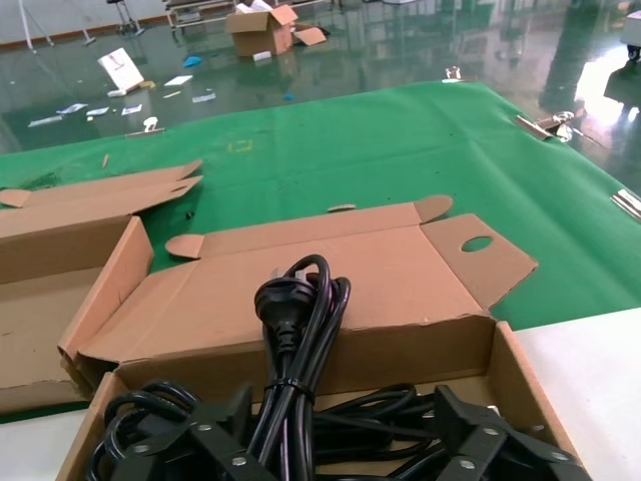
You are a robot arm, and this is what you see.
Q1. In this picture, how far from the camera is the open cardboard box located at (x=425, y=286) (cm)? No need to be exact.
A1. 28

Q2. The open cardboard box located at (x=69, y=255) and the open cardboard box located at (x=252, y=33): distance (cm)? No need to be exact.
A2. 412

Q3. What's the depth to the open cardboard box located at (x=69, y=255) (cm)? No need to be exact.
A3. 42

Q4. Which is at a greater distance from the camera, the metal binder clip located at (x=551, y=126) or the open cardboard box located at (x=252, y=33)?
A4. open cardboard box

